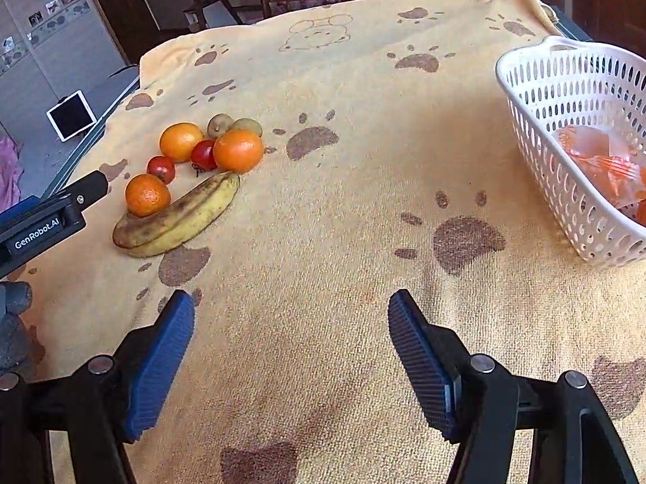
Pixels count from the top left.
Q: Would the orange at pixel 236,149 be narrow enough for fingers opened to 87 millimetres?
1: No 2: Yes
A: 2
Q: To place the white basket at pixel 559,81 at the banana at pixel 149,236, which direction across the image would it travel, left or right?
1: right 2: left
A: 2
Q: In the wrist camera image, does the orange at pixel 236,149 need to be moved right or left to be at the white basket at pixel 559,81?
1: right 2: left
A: 1
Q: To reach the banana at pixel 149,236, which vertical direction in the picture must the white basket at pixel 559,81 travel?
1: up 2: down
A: 2
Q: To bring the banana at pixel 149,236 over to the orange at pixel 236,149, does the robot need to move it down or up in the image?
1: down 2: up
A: 2
